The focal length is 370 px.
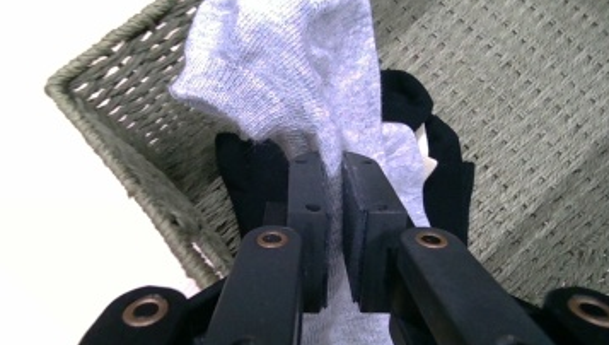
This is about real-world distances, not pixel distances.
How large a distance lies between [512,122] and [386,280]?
0.246 metres

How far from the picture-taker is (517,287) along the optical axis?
9.76 inches

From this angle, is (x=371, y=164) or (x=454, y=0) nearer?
(x=371, y=164)

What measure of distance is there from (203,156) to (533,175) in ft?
0.793

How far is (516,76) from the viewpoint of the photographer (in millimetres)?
289

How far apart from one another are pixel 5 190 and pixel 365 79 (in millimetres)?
294

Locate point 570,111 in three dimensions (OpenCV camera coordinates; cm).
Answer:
(20.2, -4.6, 28.0)

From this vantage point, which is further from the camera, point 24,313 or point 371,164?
point 24,313

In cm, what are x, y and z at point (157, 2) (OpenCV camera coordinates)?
(-7.1, -8.2, 18.0)

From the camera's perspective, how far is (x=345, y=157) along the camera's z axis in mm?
116

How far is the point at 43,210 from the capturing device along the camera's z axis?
27.4 cm

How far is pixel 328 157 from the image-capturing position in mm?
117

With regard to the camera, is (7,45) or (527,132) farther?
(7,45)

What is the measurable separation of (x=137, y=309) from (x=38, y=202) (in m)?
0.276

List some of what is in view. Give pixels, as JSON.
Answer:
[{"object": "grey sock", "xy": [302, 64]}]

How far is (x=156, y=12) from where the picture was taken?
180 millimetres

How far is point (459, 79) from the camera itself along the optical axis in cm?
28.9

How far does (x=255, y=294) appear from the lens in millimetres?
60
